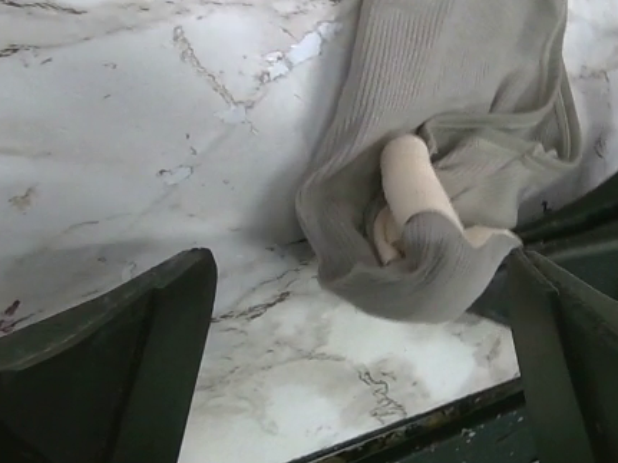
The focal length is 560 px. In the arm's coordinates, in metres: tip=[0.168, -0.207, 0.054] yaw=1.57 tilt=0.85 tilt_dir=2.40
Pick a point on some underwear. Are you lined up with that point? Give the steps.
Underwear: pixel (452, 86)
Where the gripper would land if it went straight down: (280, 220)
Offset right in the image ≈ 0.062 m
Offset up in the image ≈ 0.040 m
Image right, in the arm's axes = (cos(yaw), sin(yaw)) = (cos(1.57), sin(1.57)) = (0.001, 1.000)
Image up, in the arm's axes = (-sin(yaw), cos(yaw)) = (-1.000, 0.001)
Move = offset right × image right + offset up × image up = 0.062 × (0.001, 1.000) + 0.040 × (-1.000, 0.001) = (-0.040, 0.062) m
New position = tip + move = (0.168, -0.207) + (-0.040, 0.062) = (0.128, -0.145) m
Distance to move = √((-0.040)² + 0.062²) = 0.074 m
Lined up (within 0.02 m)? 0.074 ≥ 0.02, so no
